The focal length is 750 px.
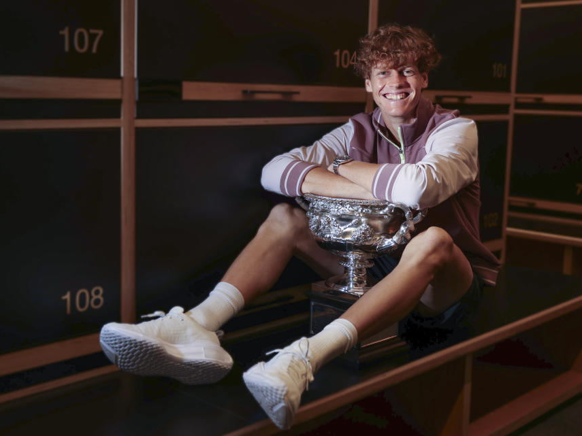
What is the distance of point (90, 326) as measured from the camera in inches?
70.2

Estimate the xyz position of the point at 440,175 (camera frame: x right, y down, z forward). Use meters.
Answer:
(0.36, -0.10, 1.78)

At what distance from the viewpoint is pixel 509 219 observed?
376cm

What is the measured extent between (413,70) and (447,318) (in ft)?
2.23

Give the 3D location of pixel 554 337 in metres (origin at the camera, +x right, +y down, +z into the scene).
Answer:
(0.91, 0.41, 2.56)

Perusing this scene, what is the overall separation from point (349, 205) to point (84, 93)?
0.68 metres

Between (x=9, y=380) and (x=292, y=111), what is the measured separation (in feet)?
3.47

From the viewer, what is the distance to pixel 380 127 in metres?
2.13

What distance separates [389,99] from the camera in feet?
6.70

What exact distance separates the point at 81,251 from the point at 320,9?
987 mm

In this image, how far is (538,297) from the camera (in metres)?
2.37

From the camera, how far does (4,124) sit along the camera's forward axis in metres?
1.54

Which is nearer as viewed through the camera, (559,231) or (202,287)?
(202,287)

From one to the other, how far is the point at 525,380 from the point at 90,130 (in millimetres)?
1591

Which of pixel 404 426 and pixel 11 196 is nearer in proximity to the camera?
pixel 11 196

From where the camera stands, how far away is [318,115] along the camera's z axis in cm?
226

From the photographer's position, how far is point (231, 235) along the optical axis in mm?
2079

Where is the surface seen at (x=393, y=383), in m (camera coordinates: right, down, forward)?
(0.24, 0.39, 1.75)

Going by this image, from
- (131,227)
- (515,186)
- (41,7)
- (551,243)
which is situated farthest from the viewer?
(515,186)

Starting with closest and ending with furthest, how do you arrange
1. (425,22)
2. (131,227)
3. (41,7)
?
1. (41,7)
2. (131,227)
3. (425,22)

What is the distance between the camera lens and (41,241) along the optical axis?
1644 millimetres

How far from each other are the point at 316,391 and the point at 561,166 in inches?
99.3
